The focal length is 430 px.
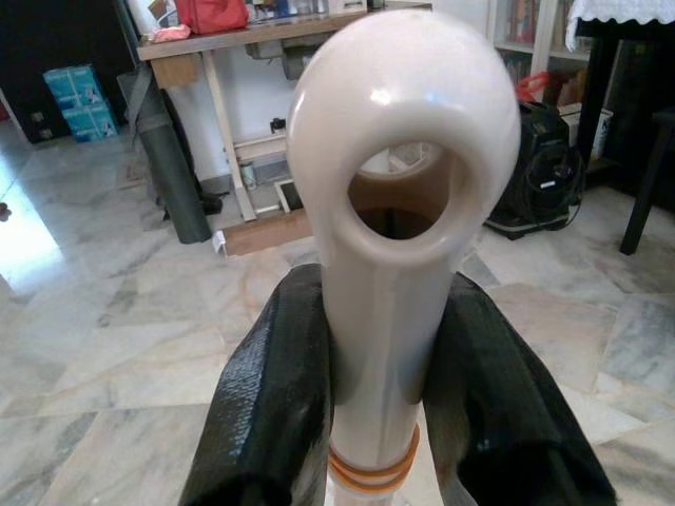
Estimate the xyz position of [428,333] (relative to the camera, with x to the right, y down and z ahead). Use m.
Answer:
(0.014, 0.014, 0.072)

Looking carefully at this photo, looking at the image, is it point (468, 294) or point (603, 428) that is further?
point (603, 428)

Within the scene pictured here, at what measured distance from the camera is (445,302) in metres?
0.070

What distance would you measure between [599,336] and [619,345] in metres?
0.045

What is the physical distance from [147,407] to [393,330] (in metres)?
1.126

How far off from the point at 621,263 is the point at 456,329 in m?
1.463

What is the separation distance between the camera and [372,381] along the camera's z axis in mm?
76

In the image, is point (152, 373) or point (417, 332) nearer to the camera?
point (417, 332)

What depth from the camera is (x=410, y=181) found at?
69 millimetres

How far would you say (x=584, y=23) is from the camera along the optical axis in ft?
4.244

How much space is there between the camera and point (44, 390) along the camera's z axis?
109.9 centimetres

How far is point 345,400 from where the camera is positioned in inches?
3.28

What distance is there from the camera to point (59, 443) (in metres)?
0.967

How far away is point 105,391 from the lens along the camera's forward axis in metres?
1.075

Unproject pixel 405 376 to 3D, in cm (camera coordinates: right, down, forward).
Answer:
(1.1, 2.2, 7.7)

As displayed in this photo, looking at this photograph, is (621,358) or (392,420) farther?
(621,358)

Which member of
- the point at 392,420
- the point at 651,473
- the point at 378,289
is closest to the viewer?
the point at 378,289

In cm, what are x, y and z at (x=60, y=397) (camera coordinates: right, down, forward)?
(-71.2, 36.8, 107.4)

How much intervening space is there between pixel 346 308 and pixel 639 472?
1.007m

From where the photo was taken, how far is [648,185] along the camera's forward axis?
119.4cm

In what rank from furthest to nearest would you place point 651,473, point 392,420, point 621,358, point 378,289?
point 621,358, point 651,473, point 392,420, point 378,289

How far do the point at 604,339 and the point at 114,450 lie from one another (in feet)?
3.842

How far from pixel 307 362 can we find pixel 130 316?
141.8cm
